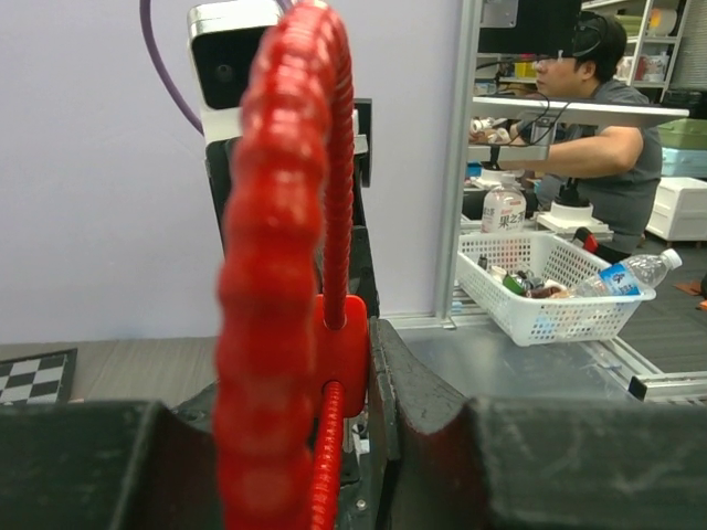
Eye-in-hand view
Input: what depth is the surface at [192, 384] at
(in inches) Format: JSON
Output: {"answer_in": 28.2}
Input: The surface at [339, 366] is how far from the camera, in inches? Format: JSON
Output: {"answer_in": 4.7}
Input: Find the depth of the surface at [59, 290]. (in inches) Format: JSON
Output: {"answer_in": 32.3}
